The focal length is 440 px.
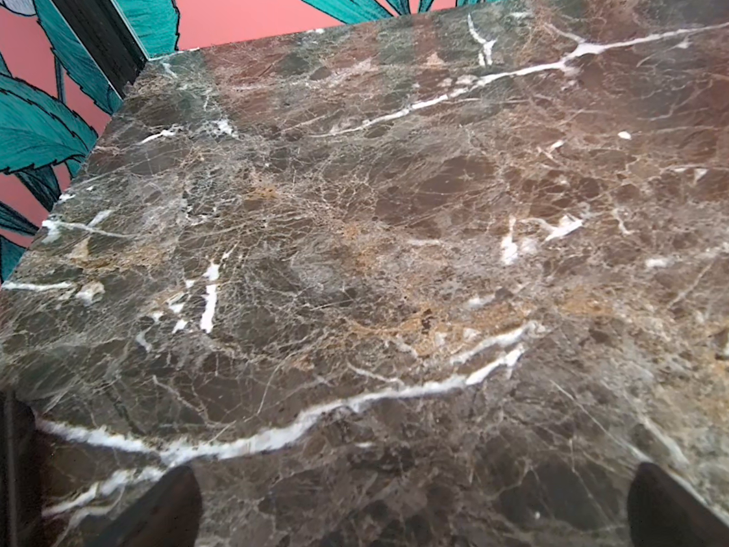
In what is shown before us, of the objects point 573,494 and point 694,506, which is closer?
point 694,506

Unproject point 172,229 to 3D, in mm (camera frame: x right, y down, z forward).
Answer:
(-108, -25, 265)

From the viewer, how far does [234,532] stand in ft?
0.549

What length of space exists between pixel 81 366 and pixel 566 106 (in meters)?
0.286

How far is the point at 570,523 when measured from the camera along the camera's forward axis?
0.139m

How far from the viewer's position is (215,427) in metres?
0.190

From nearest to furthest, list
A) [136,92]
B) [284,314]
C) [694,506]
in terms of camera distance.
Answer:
[694,506]
[284,314]
[136,92]

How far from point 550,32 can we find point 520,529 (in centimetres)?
29.2

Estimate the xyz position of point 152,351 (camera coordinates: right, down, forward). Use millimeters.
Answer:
(-97, 33, 220)

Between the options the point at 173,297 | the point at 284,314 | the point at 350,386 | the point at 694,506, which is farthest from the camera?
the point at 173,297

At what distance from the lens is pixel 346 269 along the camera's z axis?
0.712ft

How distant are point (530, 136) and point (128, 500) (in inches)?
9.62

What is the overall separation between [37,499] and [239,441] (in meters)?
0.079

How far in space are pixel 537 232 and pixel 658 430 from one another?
0.091 m

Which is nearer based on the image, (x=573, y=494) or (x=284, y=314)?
(x=573, y=494)

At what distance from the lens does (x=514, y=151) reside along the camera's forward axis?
0.233m

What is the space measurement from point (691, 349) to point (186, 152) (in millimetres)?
305

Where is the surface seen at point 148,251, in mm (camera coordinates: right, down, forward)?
(-119, -13, 260)

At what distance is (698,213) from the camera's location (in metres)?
0.183

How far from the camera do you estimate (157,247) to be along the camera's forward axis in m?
0.260

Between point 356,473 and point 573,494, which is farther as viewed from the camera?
point 356,473

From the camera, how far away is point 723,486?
13.1 cm

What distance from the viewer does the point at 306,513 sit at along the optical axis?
0.163 metres
